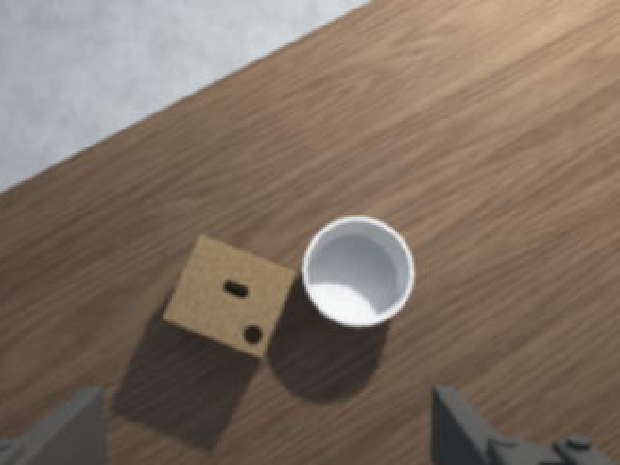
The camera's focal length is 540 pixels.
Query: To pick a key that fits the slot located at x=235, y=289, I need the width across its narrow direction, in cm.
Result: 1.2
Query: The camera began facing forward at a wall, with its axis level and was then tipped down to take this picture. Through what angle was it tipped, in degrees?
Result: 74
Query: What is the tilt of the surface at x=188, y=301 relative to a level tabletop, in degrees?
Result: 0
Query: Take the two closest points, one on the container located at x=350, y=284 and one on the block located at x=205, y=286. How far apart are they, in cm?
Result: 0.7
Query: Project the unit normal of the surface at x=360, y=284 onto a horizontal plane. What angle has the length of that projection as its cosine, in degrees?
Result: 90
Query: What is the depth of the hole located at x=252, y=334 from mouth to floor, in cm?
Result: 2.2
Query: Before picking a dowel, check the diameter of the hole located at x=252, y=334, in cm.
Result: 1.8
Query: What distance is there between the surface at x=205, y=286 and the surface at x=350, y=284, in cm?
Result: 14.2
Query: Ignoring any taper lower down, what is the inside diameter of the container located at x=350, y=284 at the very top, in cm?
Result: 9.5
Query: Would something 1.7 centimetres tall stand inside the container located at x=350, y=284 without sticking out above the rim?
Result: Yes.
